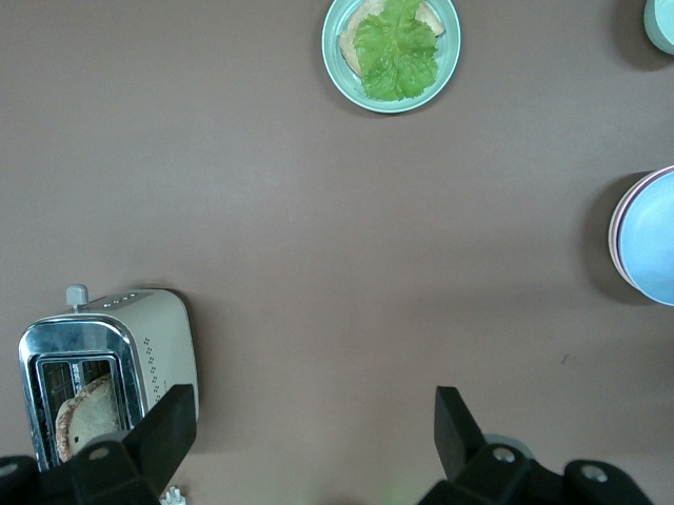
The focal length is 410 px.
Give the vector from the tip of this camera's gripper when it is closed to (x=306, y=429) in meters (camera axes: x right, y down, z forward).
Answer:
(-0.046, 0.228, 0.520)

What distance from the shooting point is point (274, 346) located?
2.190 feet

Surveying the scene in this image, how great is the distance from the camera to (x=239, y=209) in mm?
642

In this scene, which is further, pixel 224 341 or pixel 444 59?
pixel 224 341

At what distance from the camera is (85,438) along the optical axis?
0.487m

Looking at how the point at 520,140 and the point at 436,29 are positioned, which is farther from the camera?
the point at 520,140

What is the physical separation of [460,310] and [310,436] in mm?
327

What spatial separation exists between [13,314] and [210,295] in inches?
13.39

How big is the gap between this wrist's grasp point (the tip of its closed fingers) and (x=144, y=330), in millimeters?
444

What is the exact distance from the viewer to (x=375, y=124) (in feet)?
2.025

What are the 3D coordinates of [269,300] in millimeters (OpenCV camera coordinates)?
(-115, 70, 658)

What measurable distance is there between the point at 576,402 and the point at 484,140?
1.468 ft

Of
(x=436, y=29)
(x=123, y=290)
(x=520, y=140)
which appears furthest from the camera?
(x=123, y=290)

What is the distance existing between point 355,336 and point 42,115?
60.4cm

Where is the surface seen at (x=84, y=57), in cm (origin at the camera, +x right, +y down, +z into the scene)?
(-39.3, -30.8, 62.2)

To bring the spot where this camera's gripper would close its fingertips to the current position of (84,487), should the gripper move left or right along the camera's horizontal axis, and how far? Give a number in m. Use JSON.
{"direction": "left", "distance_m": 0.047}

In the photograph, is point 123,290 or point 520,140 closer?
point 520,140

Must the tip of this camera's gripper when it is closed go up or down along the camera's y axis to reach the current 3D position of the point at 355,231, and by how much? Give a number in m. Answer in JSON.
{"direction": "up", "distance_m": 0.101}

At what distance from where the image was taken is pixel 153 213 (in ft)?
2.126

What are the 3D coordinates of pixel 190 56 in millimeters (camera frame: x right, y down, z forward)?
(-228, -306, 616)

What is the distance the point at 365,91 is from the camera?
1.969 feet

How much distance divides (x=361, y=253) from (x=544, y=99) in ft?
1.169

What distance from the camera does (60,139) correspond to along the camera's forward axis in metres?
0.639

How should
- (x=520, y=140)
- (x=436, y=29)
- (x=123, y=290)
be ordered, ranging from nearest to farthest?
(x=436, y=29) → (x=520, y=140) → (x=123, y=290)

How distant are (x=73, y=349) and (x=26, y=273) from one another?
10.48 inches

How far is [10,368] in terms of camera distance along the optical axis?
0.691 m

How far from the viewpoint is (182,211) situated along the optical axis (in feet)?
2.119
